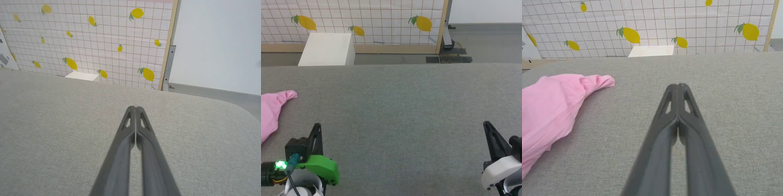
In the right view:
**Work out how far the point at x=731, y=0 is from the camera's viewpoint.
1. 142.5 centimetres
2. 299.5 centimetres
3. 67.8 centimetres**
3. 67.8 centimetres

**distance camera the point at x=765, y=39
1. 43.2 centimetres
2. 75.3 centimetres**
2. 75.3 centimetres

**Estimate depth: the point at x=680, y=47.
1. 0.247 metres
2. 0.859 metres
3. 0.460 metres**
2. 0.859 metres

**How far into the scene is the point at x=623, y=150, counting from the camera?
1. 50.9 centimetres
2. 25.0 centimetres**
2. 25.0 centimetres

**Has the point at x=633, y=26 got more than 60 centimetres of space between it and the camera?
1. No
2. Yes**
2. Yes

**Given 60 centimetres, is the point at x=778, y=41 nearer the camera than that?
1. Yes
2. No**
2. No

